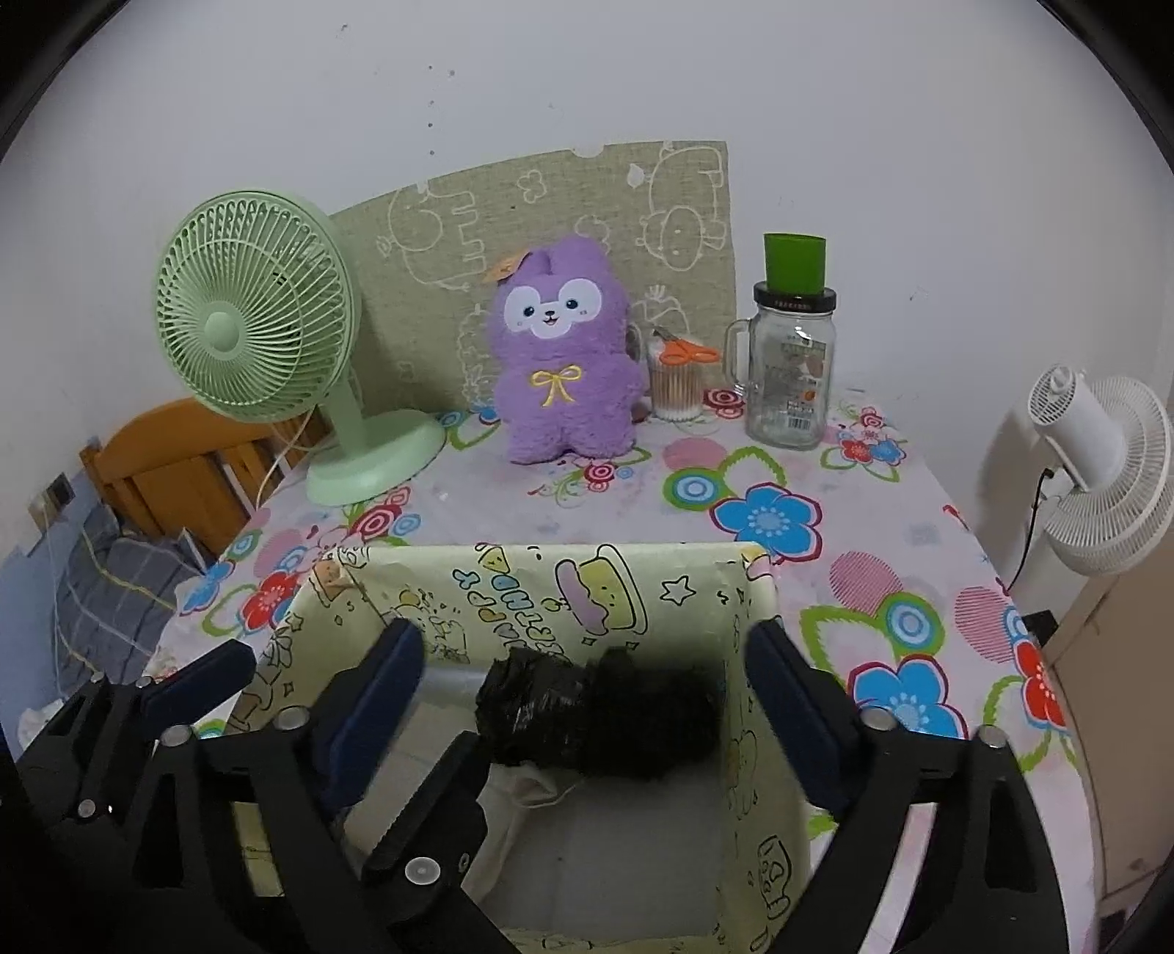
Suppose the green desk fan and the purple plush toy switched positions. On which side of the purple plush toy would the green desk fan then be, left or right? Right
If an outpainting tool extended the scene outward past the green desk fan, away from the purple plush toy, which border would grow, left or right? Left
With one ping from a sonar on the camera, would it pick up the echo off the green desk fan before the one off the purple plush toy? Yes
